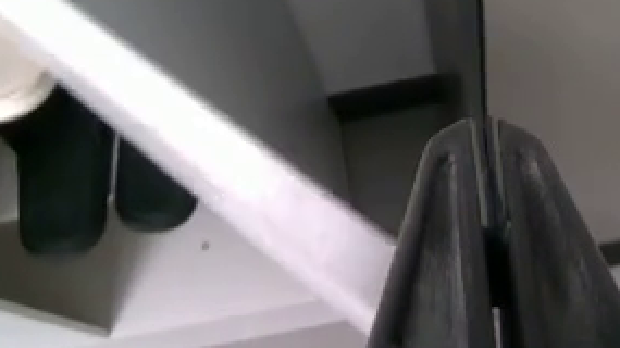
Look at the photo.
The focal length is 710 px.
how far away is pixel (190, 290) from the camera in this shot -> 93.5 centimetres
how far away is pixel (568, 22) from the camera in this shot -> 32.1 centimetres
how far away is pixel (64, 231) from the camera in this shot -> 70.9 centimetres
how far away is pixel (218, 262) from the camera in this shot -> 93.7 centimetres
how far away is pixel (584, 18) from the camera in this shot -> 31.9 centimetres
